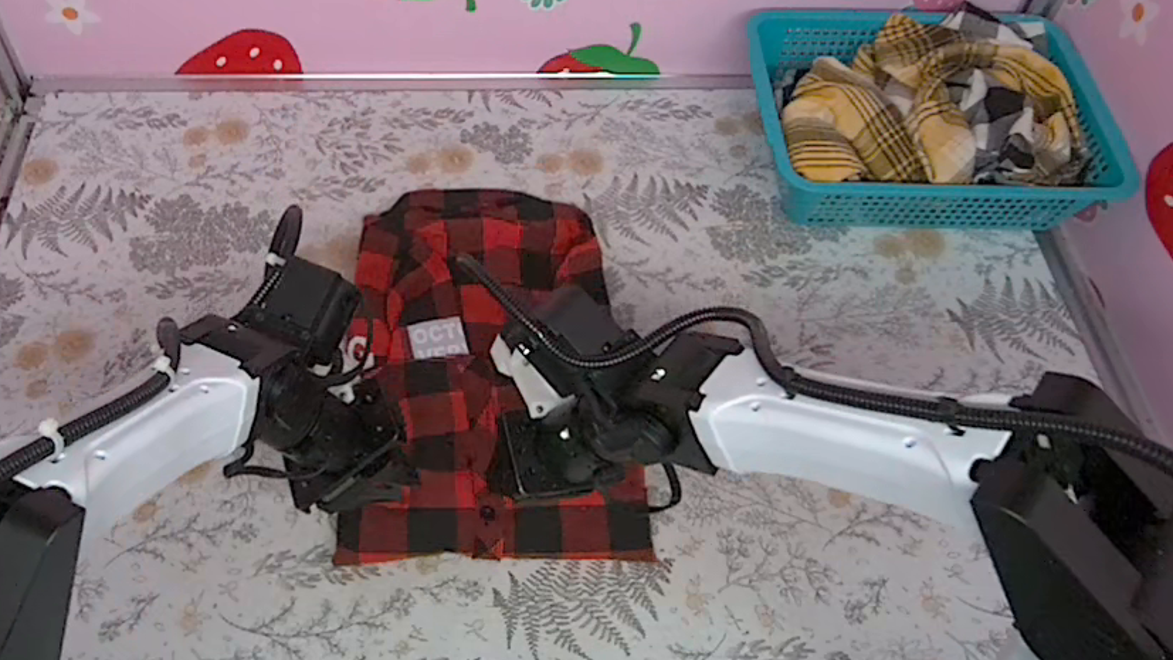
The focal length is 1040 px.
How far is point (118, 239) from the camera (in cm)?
109.9
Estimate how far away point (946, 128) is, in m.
1.062
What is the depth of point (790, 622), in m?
0.849
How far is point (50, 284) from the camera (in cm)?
106.1
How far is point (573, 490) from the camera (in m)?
0.778
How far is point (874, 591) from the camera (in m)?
0.863
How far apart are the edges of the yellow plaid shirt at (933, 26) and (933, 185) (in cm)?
20.9
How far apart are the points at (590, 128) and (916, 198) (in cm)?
35.4
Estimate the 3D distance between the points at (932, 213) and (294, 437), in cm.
70.2
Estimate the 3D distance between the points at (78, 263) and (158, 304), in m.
0.104
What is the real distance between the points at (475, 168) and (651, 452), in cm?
55.6
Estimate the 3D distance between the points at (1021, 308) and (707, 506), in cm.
40.6
